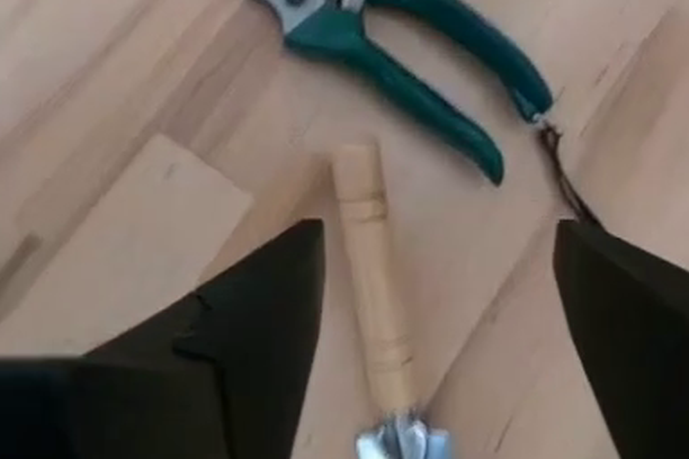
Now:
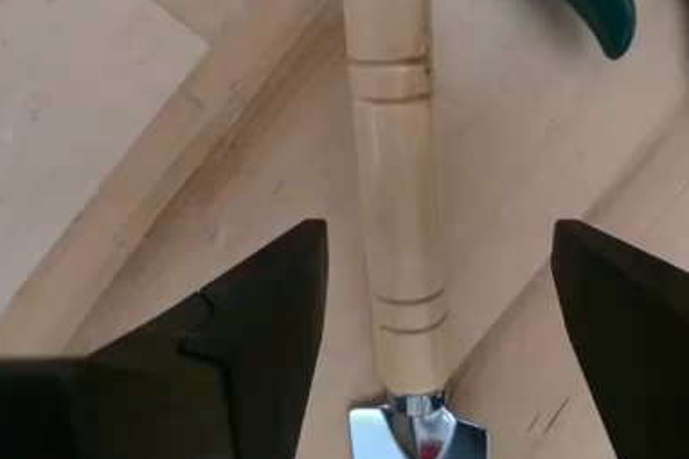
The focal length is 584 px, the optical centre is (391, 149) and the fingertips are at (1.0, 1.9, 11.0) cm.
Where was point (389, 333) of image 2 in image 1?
[378, 373]
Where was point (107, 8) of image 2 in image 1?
[196, 181]
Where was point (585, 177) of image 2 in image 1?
[496, 263]
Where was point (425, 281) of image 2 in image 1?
[396, 325]
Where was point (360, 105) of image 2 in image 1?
[348, 224]
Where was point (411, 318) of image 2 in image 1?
[390, 355]
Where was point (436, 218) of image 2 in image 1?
[399, 289]
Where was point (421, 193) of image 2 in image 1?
[388, 273]
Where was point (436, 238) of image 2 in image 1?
[401, 299]
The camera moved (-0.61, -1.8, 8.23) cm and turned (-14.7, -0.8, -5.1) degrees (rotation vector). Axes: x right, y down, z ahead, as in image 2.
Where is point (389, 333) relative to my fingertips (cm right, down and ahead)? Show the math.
In image 1: (378, 373)
Lens distortion: small
Corrected for the turn = (378, 373) rotated by (14.7, 0.8, 5.1) degrees = (375, 212)
Disparity in y = 212 − 333 = -121 px
Pixels from centre = 212 − 149 = 63 px
Depth = (focal length × move down − pixels from centre × move ahead) / disparity = (584 × (-1.8) − 63 × 8.23) / (-121) = (-1051.2 − 518.49) / (-121) = -1569.69 / (-121) = 13.0 cm
Right of the camera = (x − centre x) × depth / focal length = (389 − 391) × 13.0 / 584 = 0.0 cm
Down from the camera = (y − centre y) × depth / focal length = (333 − 149) × 13.0 / 584 = 4.1 cm
From the fingertips = (right, down, depth) − fingertips = (0.0, 4.1, 13.0) − (1.0, 1.9, 11.0) = (-1.0, 2.2, 2.0) cm
Is that point where the fingertips would close? no
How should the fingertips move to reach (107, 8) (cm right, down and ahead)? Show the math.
In image 1: (196, 181)
Lens distortion: small
Corrected for the turn = (196, 181) rotated by (14.7, 0.8, 5.1) degrees = (205, 12)
Disparity in x = 205 − 107 = 98 px
Pixels from centre = 205 − 391 = -186 px
Depth = (focal length × move right − pixels from centre × move ahead) / disparity = (584 × (-0.61) − (-186) × 8.23) / 98 = (-356.24 − (-1530.78)) / 98 = 1174.54 / 98 = 12.0 cm
Right of the camera = (x − centre x) × depth / focal length = (107 − 391) × 12.0 / 584 = -5.8 cm
Down from the camera = (y − centre y) × depth / focal length = (8 − 149) × 12.0 / 584 = -2.9 cm
From the fingertips = (right, down, depth) − fingertips = (-5.8, -2.9, 12.0) − (1.0, 1.9, 11.0) = (-6.8, -4.8, 1.0) cm
Is that point where the fingertips would close? no
